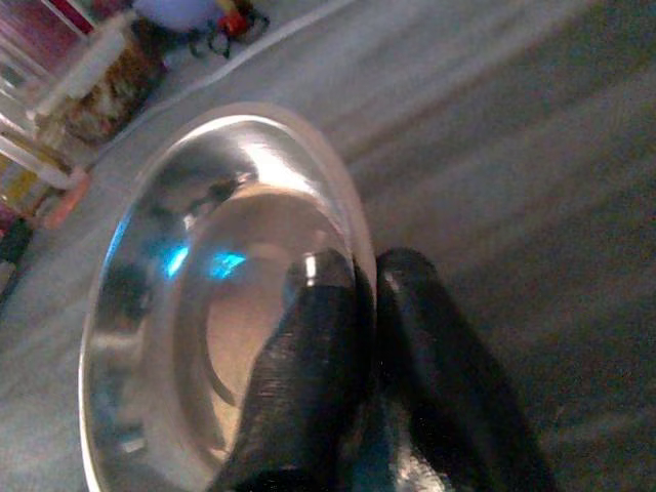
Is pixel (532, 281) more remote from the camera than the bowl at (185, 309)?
no
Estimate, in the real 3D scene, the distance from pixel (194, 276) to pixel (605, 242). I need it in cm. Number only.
15
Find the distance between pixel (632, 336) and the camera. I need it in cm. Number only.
8
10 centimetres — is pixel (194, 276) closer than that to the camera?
no
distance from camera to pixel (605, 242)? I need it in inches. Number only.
4
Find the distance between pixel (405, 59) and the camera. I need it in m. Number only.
0.18
